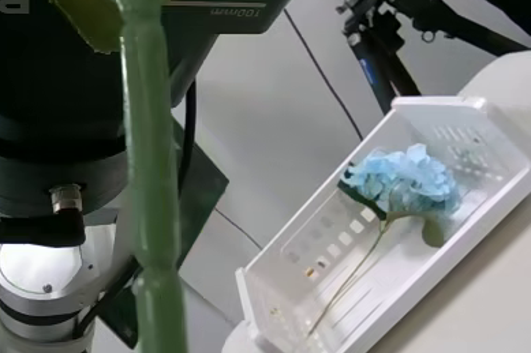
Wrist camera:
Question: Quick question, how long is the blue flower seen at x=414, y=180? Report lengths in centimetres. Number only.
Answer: 13.9

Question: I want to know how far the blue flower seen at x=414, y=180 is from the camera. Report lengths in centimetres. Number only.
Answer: 68.2

